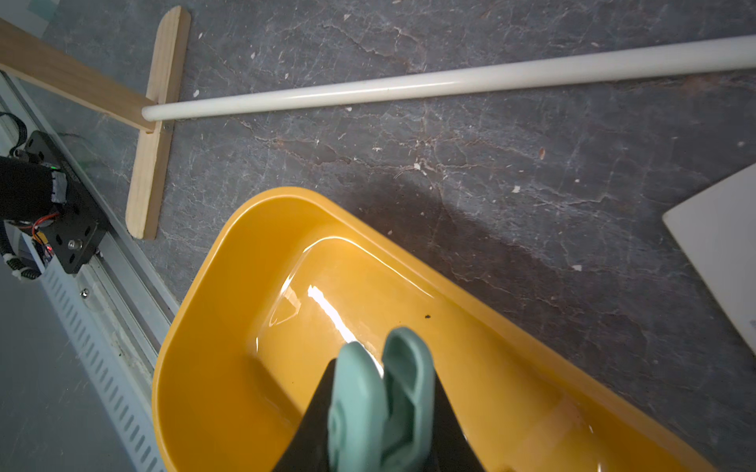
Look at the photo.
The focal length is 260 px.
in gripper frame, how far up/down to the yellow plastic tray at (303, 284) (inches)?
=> You'd move 1.5 inches down.
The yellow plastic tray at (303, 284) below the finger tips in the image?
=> No.
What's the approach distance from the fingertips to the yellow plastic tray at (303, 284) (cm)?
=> 9.9 centimetres forward.
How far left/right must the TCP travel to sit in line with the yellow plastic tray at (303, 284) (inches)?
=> Should be 2.1 inches to the left.
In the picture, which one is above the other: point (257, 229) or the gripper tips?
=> Point (257, 229) appears above the gripper tips in the picture.
